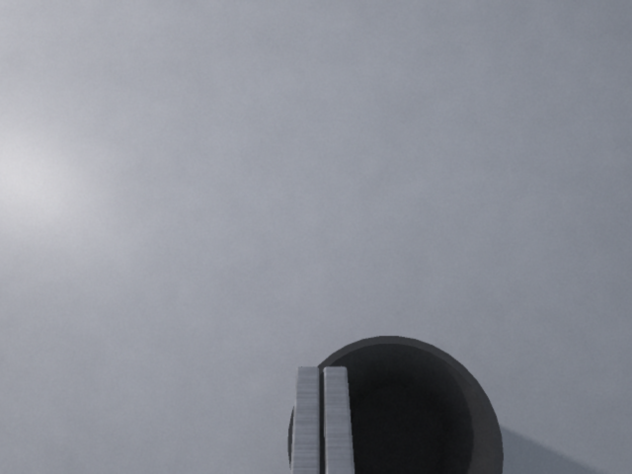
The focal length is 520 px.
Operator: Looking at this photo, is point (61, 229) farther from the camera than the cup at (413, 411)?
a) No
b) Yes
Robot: b)
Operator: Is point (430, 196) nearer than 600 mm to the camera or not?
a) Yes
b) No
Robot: a)
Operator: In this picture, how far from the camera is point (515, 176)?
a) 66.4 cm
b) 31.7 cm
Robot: b)
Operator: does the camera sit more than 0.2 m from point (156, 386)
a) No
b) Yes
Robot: b)
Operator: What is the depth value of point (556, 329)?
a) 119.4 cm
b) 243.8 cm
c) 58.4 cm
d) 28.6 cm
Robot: d)
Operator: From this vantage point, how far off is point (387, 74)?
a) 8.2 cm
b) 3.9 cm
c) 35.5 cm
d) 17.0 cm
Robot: c)
